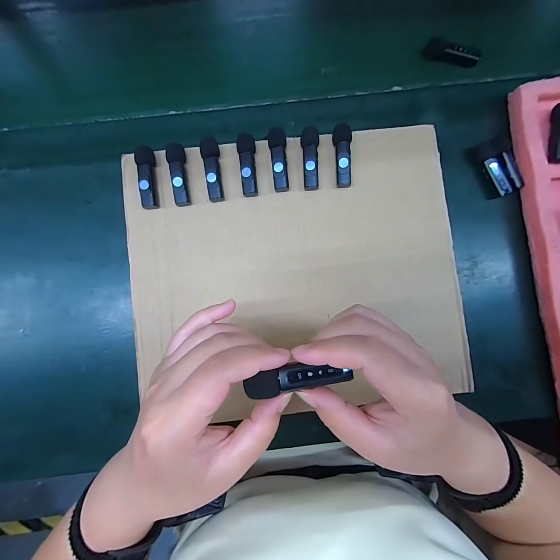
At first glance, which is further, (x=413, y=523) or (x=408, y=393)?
(x=413, y=523)

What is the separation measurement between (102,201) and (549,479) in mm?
543

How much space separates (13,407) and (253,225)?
13.68 inches

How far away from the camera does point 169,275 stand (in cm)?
29.2

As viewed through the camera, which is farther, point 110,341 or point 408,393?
point 110,341

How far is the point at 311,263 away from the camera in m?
0.291

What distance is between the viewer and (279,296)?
294mm

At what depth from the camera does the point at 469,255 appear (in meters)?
0.316

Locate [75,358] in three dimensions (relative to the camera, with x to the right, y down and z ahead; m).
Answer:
(-0.236, 0.090, 0.308)

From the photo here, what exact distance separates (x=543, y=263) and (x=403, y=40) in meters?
0.320

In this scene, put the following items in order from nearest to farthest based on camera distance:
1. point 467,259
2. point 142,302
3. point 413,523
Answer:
point 413,523
point 142,302
point 467,259

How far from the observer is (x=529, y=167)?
30.2 cm

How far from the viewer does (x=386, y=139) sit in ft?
0.968

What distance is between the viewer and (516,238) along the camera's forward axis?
323 millimetres

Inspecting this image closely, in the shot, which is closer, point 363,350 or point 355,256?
point 363,350

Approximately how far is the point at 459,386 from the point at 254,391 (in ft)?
0.801

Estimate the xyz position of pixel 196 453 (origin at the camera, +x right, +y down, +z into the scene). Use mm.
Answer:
(-42, 88, 136)

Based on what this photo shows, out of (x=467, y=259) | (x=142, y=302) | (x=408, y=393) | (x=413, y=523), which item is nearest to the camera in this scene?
(x=408, y=393)

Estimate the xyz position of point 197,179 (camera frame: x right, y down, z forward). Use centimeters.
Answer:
(-9.1, -11.0, 29.4)

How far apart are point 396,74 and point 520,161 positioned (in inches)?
7.14

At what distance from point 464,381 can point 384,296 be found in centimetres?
12.2

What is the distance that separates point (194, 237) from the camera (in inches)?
11.61

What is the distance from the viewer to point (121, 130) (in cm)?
32.2
